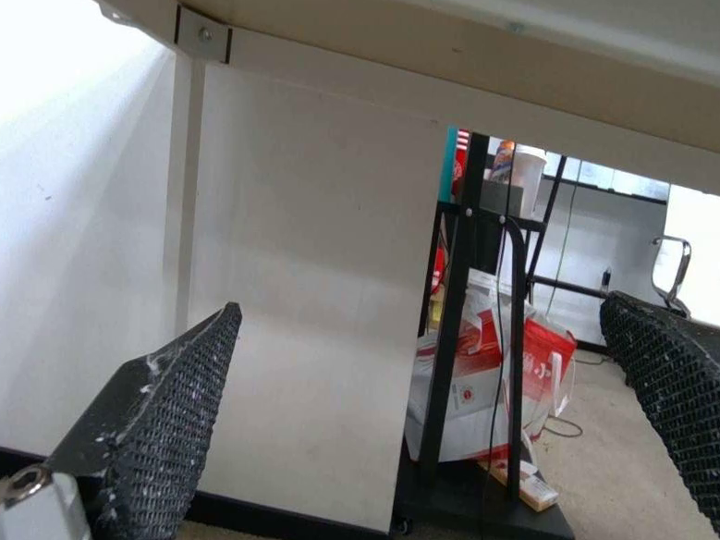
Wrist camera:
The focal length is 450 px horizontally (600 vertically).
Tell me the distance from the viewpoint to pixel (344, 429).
87.4 cm.
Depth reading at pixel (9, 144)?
82.7 cm.
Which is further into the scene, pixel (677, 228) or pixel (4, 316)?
Pixel (677, 228).
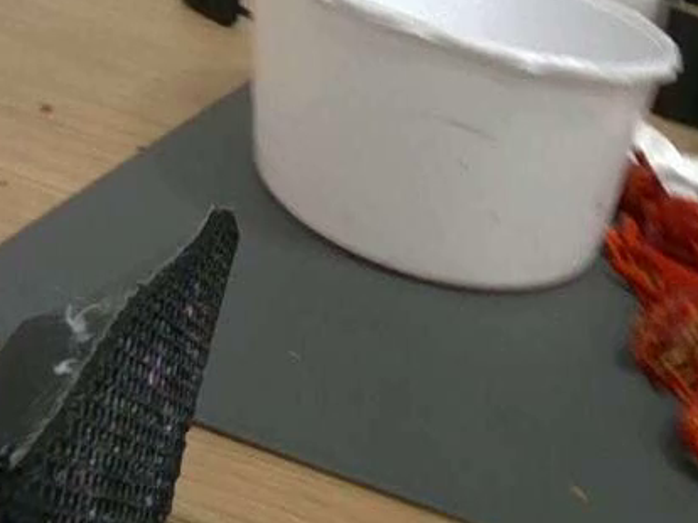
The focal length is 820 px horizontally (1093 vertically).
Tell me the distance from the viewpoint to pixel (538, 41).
48.9 cm.
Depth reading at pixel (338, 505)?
24.8 cm.
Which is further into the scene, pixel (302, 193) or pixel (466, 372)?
Pixel (302, 193).
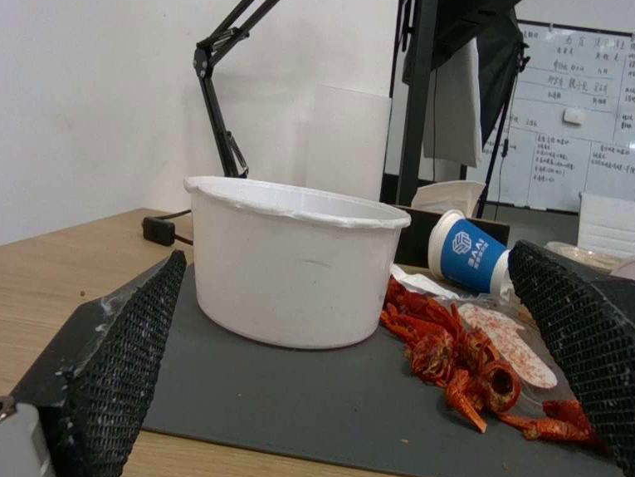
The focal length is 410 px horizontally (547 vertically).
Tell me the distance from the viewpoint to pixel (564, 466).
23.5 cm.
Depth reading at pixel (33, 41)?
79.9 cm.
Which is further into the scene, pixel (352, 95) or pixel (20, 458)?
Pixel (352, 95).
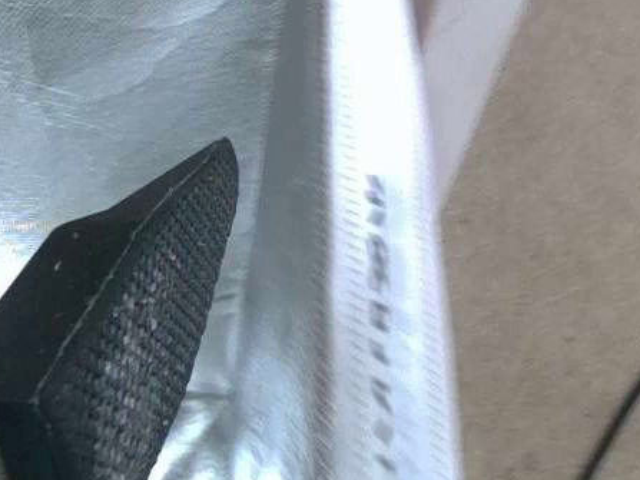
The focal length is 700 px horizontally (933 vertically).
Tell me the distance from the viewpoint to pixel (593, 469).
43.4 cm.
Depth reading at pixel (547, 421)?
44.3 cm.
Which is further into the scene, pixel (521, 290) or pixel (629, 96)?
Pixel (629, 96).
